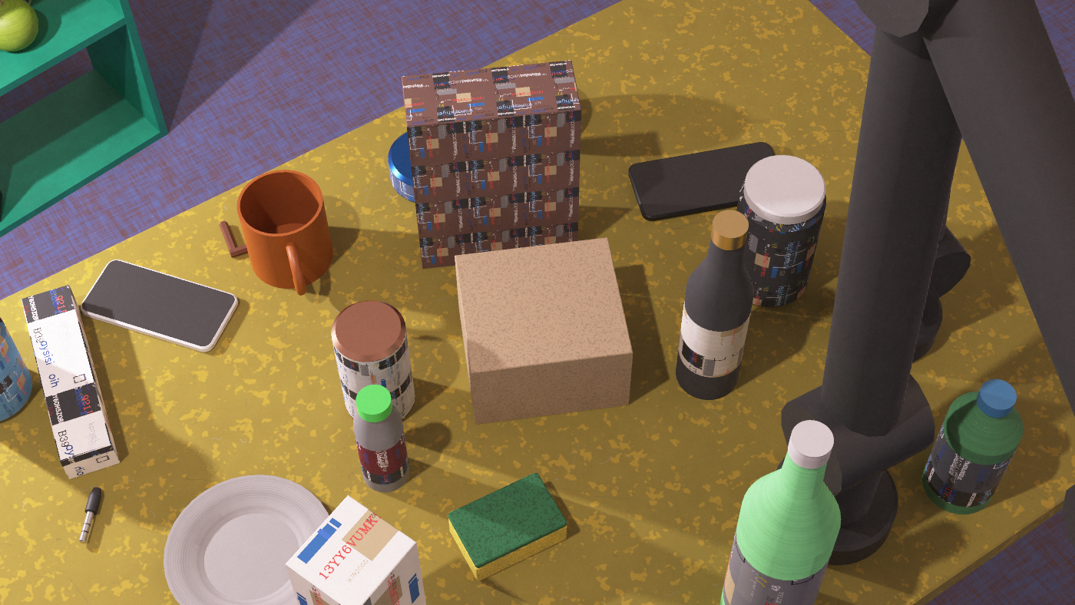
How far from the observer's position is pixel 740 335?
136.6 cm

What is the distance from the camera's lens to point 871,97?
3.166 feet

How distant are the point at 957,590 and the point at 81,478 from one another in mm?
1192

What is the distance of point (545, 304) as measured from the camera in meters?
1.395

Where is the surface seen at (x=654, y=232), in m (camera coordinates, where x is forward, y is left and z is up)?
(1.557, -0.120, 0.072)

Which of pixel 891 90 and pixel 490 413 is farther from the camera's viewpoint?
pixel 490 413

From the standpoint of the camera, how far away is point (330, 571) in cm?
111.5

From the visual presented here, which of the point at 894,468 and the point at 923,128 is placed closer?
the point at 923,128

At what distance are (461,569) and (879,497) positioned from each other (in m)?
0.374

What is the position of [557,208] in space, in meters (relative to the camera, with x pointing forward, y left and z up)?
(1.480, -0.020, 0.092)

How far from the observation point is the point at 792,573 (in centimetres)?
116.0

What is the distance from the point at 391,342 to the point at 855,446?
409 millimetres

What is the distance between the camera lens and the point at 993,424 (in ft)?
4.169

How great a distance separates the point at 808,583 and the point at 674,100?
653mm

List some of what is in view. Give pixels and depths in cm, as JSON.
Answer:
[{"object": "box", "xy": [494, 158], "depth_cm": 140.8}, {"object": "can", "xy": [373, 353], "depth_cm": 132.6}]

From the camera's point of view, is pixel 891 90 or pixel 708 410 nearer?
pixel 891 90

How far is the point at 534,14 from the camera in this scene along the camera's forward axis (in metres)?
2.670

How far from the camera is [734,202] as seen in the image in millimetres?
1570
